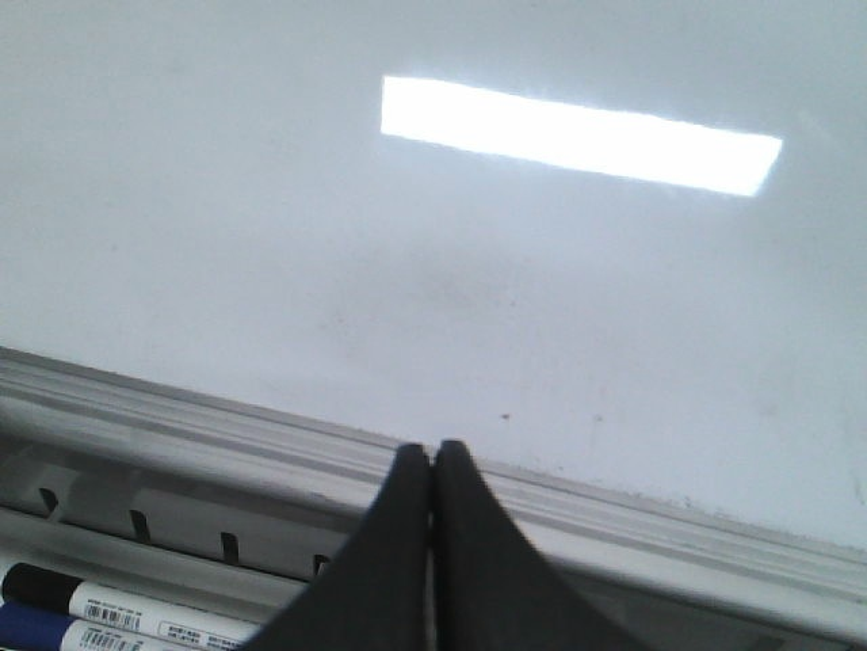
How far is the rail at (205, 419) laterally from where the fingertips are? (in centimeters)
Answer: 5.8 centimeters to the left.
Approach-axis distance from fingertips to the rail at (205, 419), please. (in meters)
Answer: Still 0.048 meters.
